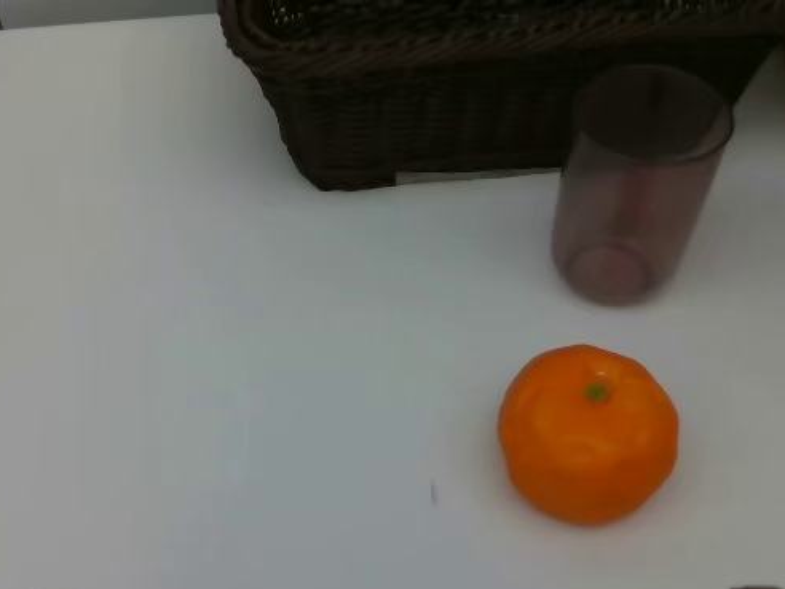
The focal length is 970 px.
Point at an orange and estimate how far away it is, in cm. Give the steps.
Location: (589, 433)
Opposite edges: (521, 370), (649, 497)
Size in the image = sqrt((649 - 521)^2 + (497 - 370)^2) = 180 px
Actual size ≈ 7.5 cm
Depth = focal length * actual size / size in the image = 970 * 7.5 / 180 = 40.4 cm
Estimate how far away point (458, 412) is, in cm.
46.1
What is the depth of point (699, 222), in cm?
53.2
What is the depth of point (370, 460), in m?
0.447
